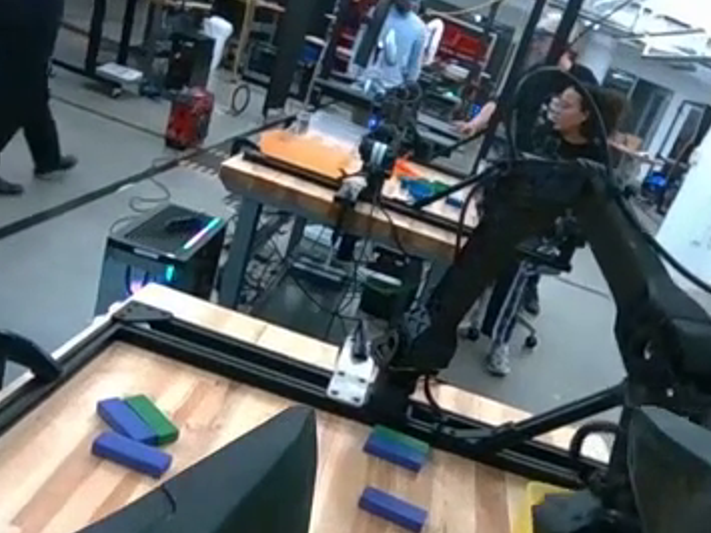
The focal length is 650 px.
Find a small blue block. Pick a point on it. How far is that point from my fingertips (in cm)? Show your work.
Where the fingertips would meet: at (480, 439), depth ≈ 11.0 cm
Small blue block: at (383, 503), depth ≈ 70.8 cm
Forward = object depth − fingertip depth = 70.8 − 11.0 = 59.8 cm
Right of the fingertips ≈ -5.1 cm
Down from the fingertips ≈ 17.5 cm
Distance = √(forward² + right² + down²) = √(59.8² + (-5.1)² + 17.5²) = 62.5 cm
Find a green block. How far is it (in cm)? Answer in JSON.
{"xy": [165, 431], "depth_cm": 69.3}
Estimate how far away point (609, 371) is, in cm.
351.6
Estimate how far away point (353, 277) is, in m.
2.98
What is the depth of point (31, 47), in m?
2.95
